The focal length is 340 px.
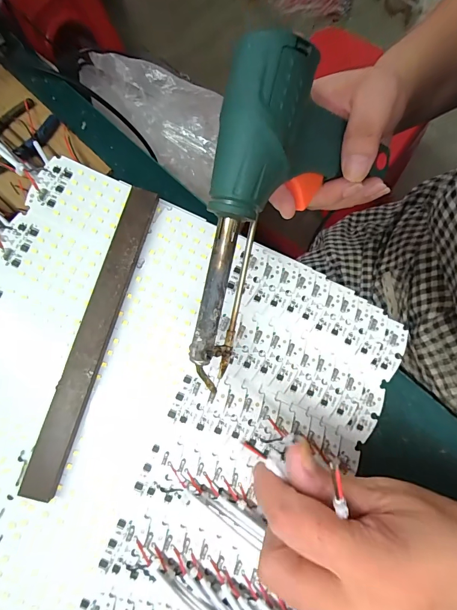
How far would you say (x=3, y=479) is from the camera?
22.1cm

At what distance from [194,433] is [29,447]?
0.11 m

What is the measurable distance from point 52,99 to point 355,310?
343mm

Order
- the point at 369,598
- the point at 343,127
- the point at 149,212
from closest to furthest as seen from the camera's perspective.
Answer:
1. the point at 369,598
2. the point at 343,127
3. the point at 149,212

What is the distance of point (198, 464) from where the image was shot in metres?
0.23

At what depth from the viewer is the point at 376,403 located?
0.849 feet

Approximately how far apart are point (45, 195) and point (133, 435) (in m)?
0.18

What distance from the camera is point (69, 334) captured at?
0.787 ft

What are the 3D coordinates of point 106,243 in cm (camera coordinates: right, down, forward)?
(-8.9, -4.5, 24.9)

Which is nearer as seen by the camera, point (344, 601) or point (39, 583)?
point (344, 601)

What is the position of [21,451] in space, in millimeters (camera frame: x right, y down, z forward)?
(-137, 97, 225)

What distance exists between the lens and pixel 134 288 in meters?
0.25

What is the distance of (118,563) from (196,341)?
156 millimetres

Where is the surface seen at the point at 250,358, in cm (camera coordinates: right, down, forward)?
(1.6, 3.9, 24.9)

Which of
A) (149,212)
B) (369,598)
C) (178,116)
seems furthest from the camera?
(178,116)

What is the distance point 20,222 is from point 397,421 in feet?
1.03

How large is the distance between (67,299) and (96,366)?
55 millimetres

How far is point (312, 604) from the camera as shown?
0.14 meters

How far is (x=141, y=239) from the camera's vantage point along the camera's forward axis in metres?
0.24

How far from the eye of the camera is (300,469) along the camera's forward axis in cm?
17.0

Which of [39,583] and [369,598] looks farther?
[39,583]

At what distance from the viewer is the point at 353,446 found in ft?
0.83

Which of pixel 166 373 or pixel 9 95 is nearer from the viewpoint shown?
pixel 166 373
